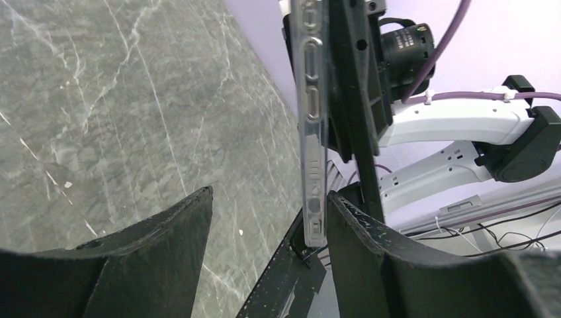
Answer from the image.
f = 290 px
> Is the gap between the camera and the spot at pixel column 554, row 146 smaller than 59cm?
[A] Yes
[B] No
A
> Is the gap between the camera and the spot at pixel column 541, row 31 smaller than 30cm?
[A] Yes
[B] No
B
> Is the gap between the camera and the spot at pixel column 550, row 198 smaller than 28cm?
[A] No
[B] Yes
A
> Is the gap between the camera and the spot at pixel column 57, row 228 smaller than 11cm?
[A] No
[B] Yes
A
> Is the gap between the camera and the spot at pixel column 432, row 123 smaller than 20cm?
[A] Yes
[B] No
B
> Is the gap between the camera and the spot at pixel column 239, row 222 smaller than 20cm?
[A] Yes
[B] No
B
